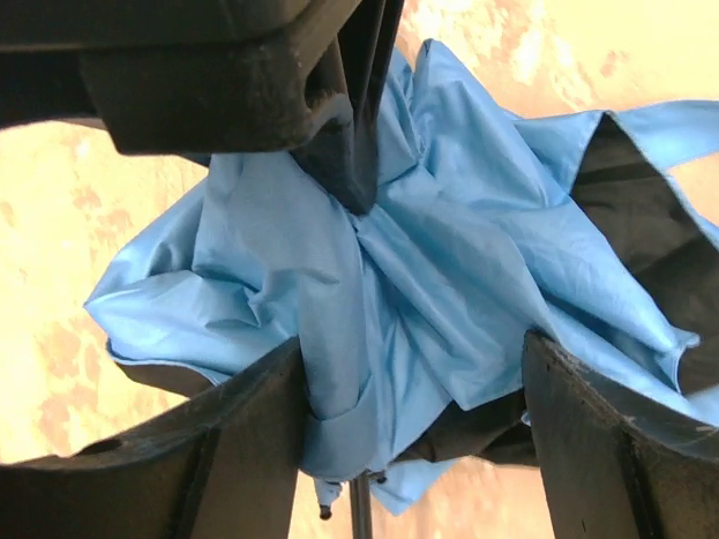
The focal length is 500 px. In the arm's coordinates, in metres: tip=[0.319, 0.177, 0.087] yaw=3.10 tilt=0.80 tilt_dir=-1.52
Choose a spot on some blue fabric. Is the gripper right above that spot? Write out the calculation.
Blue fabric: pixel (409, 289)
Where the gripper would land: (425, 371)
Error right in the picture ≈ -0.004 m
Error up in the picture ≈ 0.025 m
Picture right, in the arm's axes = (cos(yaw), sin(yaw)) = (cos(3.10), sin(3.10)) = (-0.999, 0.042)
Picture up, in the arm's axes = (-sin(yaw), cos(yaw)) = (-0.042, -0.999)
Move = error right × picture right + error up × picture up = -0.004 × (-0.999, 0.042) + 0.025 × (-0.042, -0.999) = (0.003, -0.025) m
Target = tip + move = (0.319, 0.177) + (0.003, -0.025) = (0.322, 0.152) m
Distance to move = √(0.003² + (-0.025)²) = 0.025 m
Lined up (within 0.02 m)? 0.025 ≥ 0.02, so no
